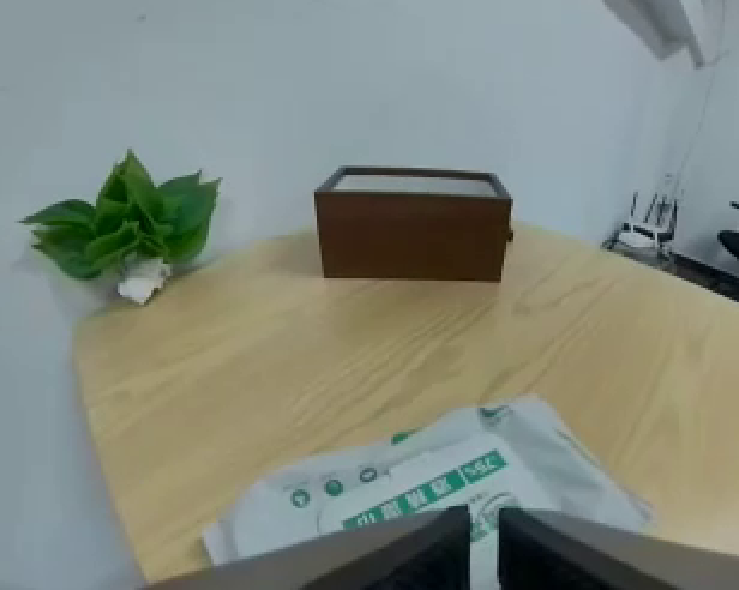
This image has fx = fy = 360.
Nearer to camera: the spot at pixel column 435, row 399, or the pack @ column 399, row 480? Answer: the pack @ column 399, row 480
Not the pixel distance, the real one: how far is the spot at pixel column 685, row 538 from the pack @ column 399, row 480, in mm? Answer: 174 millimetres
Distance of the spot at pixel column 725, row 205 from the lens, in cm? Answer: 170.0 centimetres
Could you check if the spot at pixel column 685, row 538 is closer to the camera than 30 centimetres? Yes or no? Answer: yes
